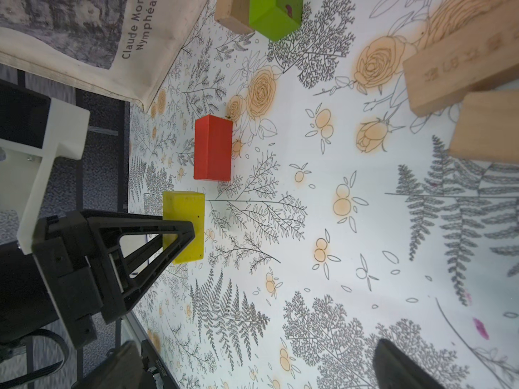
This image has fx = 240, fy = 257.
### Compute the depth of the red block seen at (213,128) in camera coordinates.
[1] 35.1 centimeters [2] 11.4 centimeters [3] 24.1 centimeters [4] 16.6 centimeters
[3] 24.1 centimeters

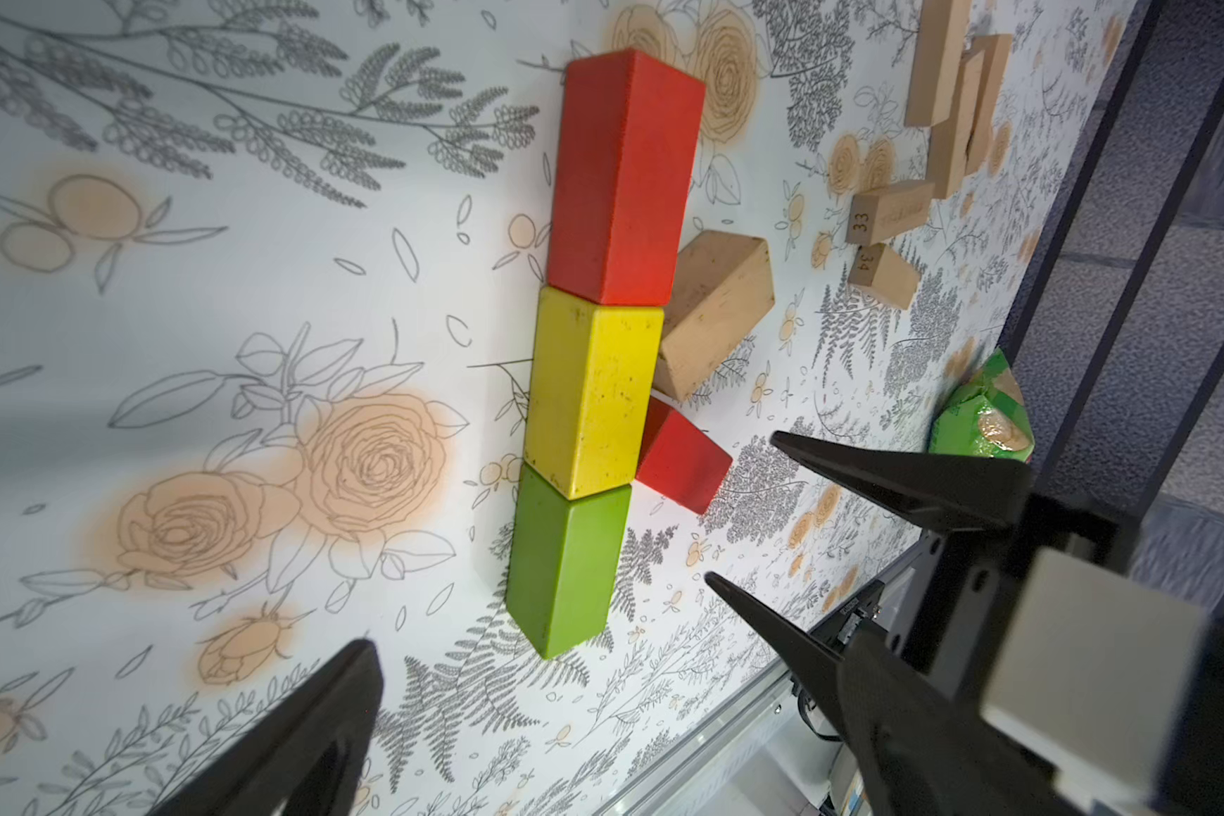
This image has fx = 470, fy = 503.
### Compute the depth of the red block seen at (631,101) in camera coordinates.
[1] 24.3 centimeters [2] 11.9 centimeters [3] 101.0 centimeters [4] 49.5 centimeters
[2] 11.9 centimeters

